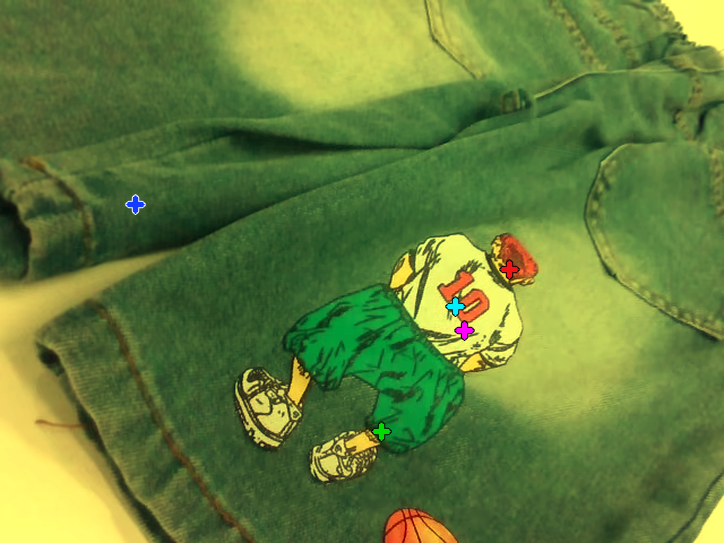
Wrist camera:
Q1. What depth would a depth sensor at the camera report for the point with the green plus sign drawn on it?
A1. 22.7 cm

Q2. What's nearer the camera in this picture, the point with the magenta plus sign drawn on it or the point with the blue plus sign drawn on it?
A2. The point with the blue plus sign drawn on it

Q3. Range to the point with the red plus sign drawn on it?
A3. 30.0 cm

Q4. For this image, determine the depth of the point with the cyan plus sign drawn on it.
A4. 27.3 cm

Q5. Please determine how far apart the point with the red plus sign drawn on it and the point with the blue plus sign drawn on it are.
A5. 16.3 cm

